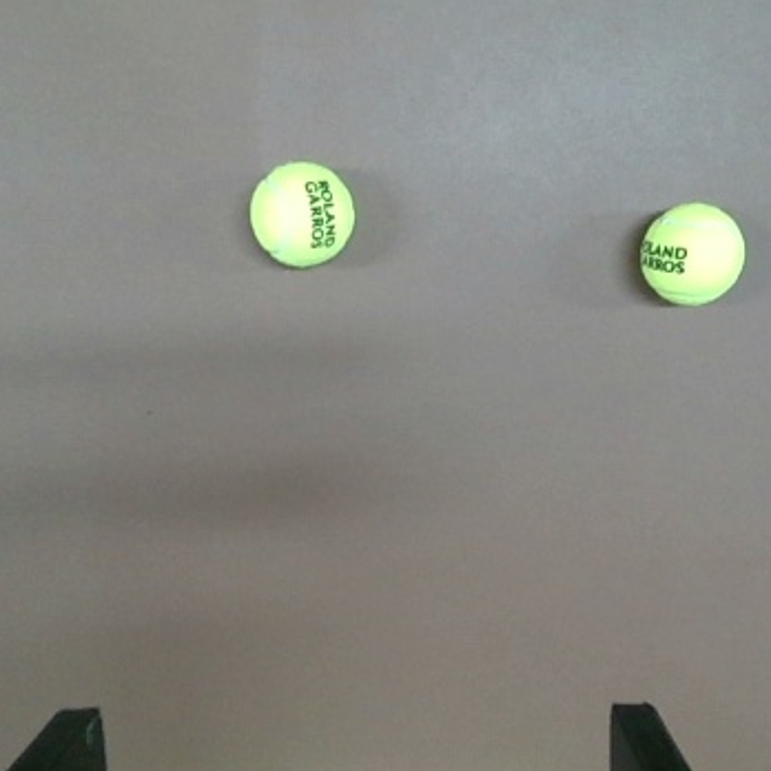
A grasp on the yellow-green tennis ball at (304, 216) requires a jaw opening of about 0.067 meters.
